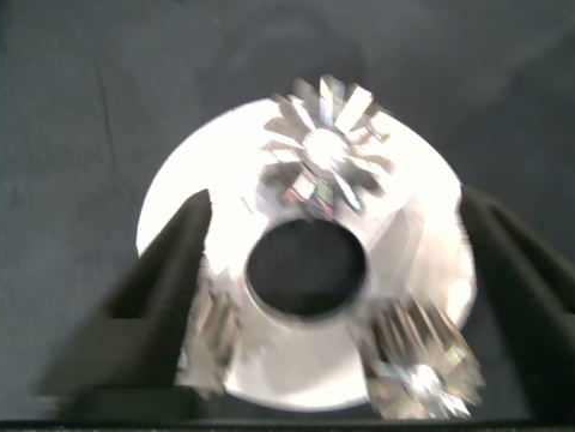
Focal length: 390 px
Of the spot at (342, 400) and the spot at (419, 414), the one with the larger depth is the spot at (342, 400).
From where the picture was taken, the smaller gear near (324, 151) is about 132 mm away.
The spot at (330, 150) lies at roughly 132 mm from the camera.
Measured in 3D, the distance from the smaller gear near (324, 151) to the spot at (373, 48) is 43 mm.
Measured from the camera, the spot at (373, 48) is 139 mm away.
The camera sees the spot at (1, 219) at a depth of 168 mm.
